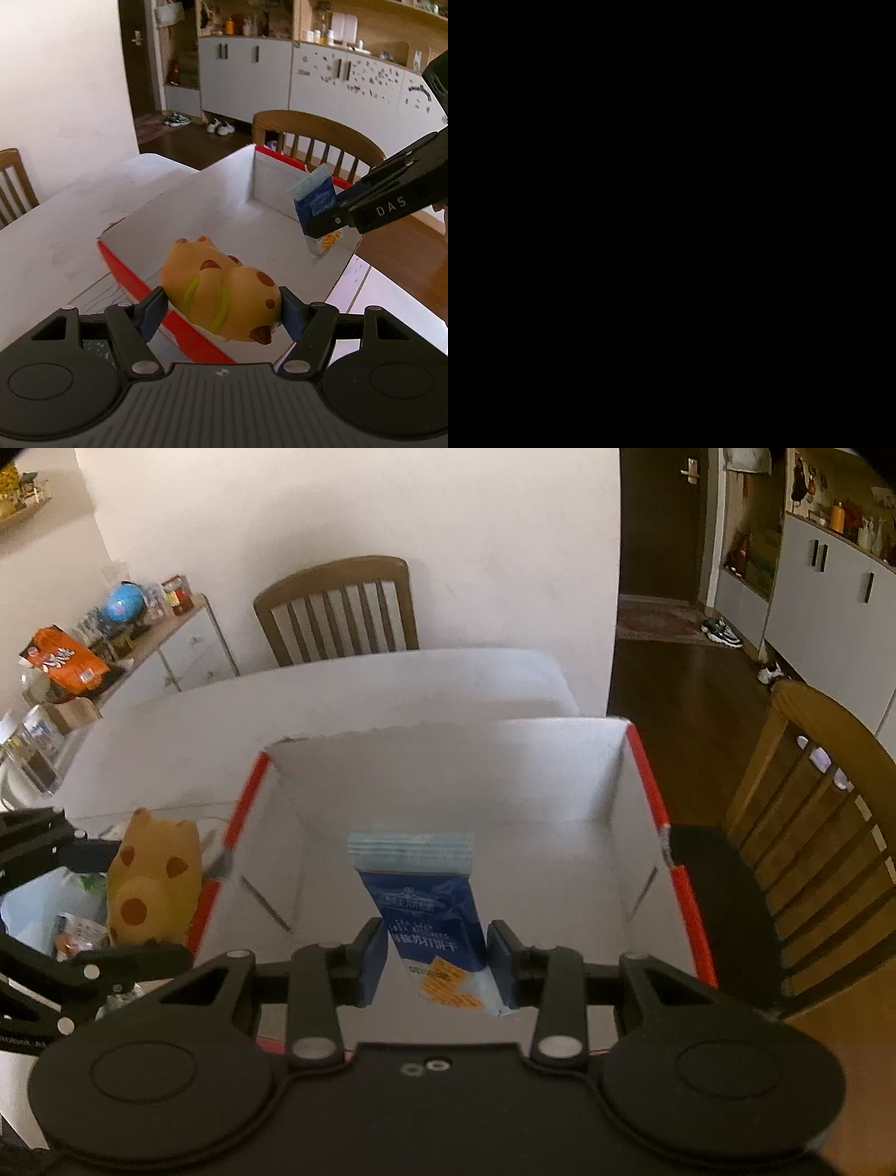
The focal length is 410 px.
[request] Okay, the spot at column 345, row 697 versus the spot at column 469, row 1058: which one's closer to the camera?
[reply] The spot at column 469, row 1058 is closer.
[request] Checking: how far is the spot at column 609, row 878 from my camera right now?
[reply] Maybe 11.4 inches.
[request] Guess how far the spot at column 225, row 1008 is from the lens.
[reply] 2.5 inches from the camera.
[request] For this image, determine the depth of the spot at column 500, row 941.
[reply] Estimated at 4.4 inches.
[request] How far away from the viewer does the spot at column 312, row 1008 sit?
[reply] 2.6 inches or so.
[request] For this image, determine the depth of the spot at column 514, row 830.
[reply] Roughly 12.8 inches from the viewpoint.
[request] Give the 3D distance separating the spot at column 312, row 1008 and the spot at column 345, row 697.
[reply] Close to 18.3 inches.
